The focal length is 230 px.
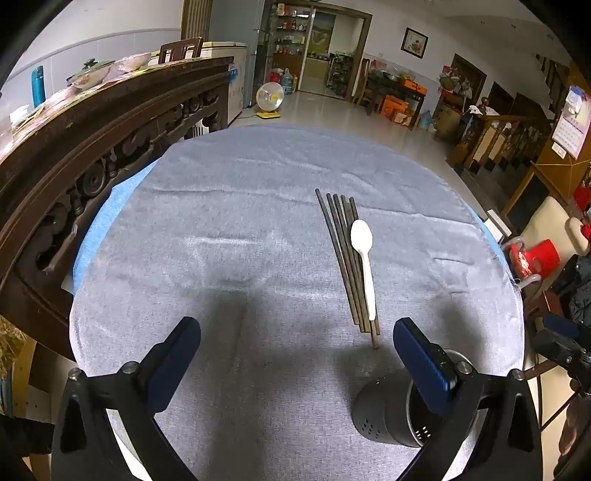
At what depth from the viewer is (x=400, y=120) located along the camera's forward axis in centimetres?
319.7

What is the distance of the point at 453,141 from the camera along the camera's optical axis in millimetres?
3116

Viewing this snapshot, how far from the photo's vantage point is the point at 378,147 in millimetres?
620

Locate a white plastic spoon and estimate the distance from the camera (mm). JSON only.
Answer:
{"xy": [364, 255], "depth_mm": 292}

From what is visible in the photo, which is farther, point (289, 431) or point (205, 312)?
point (205, 312)

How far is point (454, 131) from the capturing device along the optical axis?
3.037 meters

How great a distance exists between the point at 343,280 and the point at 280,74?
164.47 inches

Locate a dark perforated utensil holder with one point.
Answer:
(392,414)

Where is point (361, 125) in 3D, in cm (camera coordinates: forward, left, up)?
(267.7, -92.6, 177.0)

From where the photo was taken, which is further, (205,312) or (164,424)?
(205,312)

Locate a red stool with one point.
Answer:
[532, 259]

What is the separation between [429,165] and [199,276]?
2.879 metres

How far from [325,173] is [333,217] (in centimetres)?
13.8

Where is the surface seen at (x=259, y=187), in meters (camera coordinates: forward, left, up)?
(0.385, 0.063, 0.116)

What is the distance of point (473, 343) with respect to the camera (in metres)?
0.252

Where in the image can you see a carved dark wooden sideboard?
[92,148]

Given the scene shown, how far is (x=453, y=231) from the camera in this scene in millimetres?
412

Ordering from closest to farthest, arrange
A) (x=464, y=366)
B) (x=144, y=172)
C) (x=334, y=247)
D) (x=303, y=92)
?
(x=464, y=366) < (x=334, y=247) < (x=144, y=172) < (x=303, y=92)

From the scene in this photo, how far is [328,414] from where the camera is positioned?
7.33 inches

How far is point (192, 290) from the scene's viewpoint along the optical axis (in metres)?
0.248

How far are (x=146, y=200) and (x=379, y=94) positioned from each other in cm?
431.6
